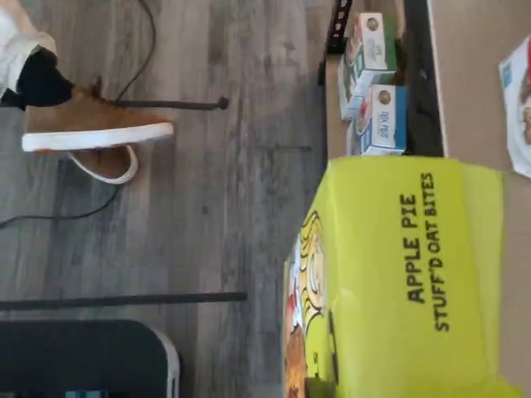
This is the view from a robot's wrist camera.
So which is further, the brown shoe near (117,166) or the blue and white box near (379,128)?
The brown shoe.

